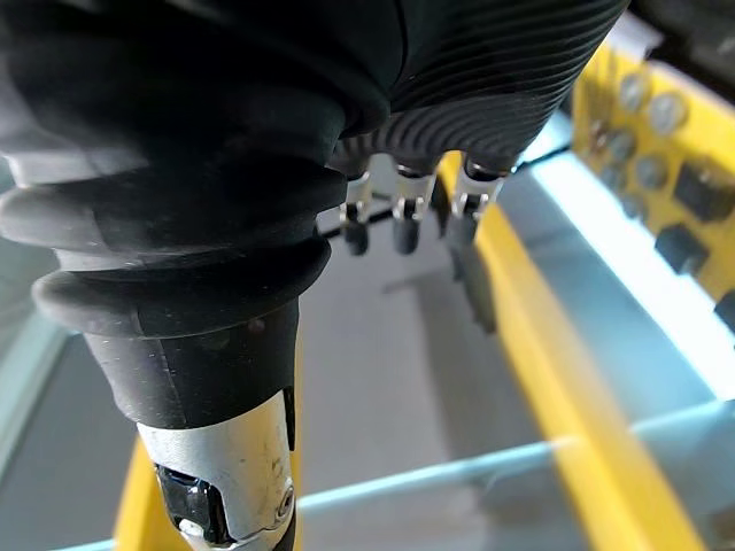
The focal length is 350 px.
Prompt: The point at <453, 227>: less than 8 centimetres from camera?
Response: no

Prompt: So which is further, the point at <518, 147> or the point at <182, 297>? Reply in plain English.
Response: I think the point at <518, 147>.

Prompt: The point at <77, 302> and the point at <276, 405>: which of them is farther from the lens? Reply in plain English.
Response: The point at <276, 405>, it's more distant.

Prompt: How far is the point at <401, 167> from me, looking through this camera? Reply in plain English.
Response: Depth: 15.2 centimetres.

